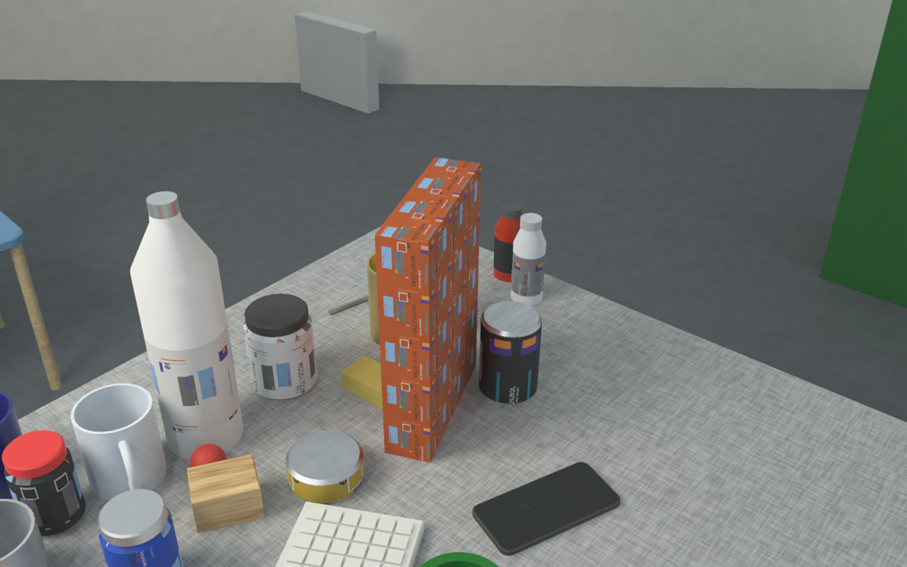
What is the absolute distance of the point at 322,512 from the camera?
94.0 cm

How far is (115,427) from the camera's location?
3.334 feet

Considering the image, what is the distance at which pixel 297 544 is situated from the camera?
903 mm

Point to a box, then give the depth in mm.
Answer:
[428,305], 910 mm

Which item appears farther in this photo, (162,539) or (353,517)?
(353,517)

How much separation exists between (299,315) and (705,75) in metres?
3.626

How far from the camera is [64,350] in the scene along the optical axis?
2506 mm

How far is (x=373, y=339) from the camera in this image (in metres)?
1.225

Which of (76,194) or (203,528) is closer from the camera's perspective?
(203,528)

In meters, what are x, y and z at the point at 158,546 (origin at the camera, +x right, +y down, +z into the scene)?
(-0.270, 0.240, 0.824)

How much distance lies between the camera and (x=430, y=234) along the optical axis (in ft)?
2.900

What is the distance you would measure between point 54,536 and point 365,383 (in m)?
0.379

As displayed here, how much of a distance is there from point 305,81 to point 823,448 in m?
3.503

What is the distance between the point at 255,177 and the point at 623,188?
55.00 inches

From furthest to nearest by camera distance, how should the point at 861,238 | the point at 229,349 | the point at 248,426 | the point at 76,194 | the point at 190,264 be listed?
1. the point at 76,194
2. the point at 861,238
3. the point at 248,426
4. the point at 229,349
5. the point at 190,264

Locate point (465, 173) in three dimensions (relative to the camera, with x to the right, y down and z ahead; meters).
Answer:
(0.013, -0.122, 1.001)

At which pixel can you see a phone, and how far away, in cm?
[545,507], 95.9 cm

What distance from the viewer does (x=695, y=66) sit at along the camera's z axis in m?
4.253

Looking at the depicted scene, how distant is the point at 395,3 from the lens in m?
4.114
